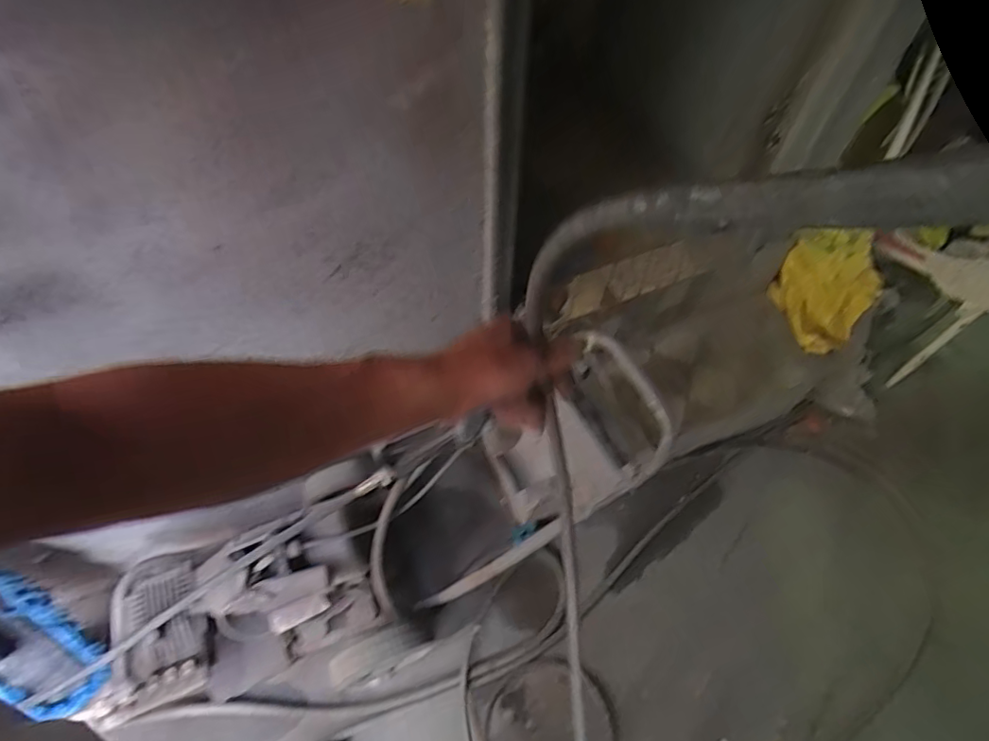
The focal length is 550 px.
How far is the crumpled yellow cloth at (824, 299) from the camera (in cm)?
134.8
